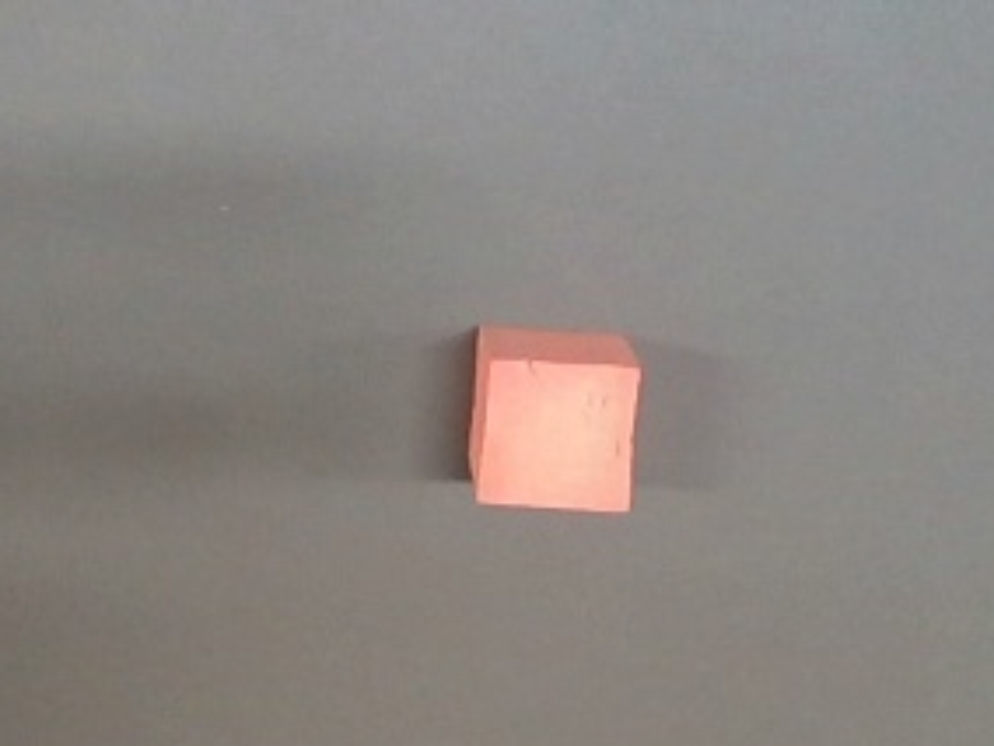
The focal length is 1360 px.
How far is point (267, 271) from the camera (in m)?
0.578
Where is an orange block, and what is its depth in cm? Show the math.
Position in the image: (558, 390)
Edges: (475, 413), (636, 425)
Size in the image = sqrt((636 - 475)^2 + (425 - 413)^2) = 161 px
Real size: about 6.3 cm
Distance from the camera = focal length * real size / size in the image = 1360 * 6.3 / 161 = 53.2 cm
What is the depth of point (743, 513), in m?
0.600
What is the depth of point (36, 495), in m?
0.610
